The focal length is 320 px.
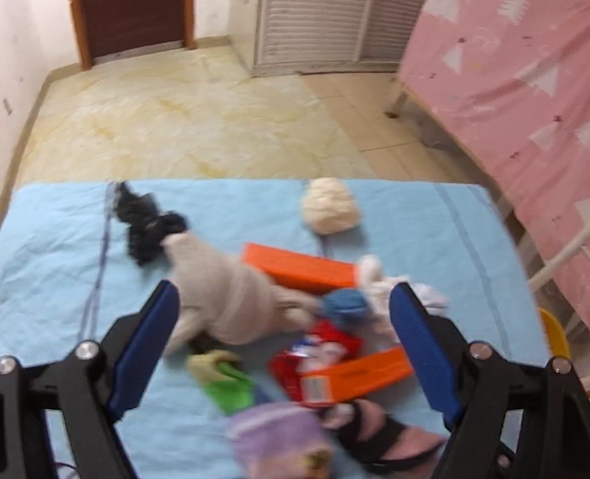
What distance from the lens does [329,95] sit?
1.810 m

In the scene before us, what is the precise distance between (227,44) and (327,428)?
2.560m

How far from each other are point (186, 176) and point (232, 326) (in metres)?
1.236

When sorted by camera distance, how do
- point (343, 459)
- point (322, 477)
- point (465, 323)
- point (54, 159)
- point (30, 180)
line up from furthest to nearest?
point (54, 159), point (30, 180), point (465, 323), point (343, 459), point (322, 477)

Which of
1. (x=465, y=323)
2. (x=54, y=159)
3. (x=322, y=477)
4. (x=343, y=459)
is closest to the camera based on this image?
(x=322, y=477)

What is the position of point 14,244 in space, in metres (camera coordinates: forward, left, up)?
(0.223, 0.279, -0.014)

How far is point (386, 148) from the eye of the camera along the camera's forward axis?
1600mm

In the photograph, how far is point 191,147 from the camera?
4.594 ft

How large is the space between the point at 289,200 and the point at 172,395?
0.207 m

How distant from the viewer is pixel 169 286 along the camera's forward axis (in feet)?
0.340

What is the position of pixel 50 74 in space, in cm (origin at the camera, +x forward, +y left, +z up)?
(157.1, 182.3, 117.6)

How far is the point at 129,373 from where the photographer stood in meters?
0.069

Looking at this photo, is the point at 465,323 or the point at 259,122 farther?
the point at 259,122

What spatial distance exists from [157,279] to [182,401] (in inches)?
4.06

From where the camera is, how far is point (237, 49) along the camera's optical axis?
1.931m

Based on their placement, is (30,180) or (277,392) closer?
(277,392)

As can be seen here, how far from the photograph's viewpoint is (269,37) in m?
1.620

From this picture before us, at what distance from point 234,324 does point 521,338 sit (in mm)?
287

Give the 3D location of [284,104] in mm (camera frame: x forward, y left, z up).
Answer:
(1695, 57, 774)

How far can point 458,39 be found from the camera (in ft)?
3.709

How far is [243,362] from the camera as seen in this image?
8.66 inches

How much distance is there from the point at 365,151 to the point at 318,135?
25.8 cm

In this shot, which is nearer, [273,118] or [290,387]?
[290,387]
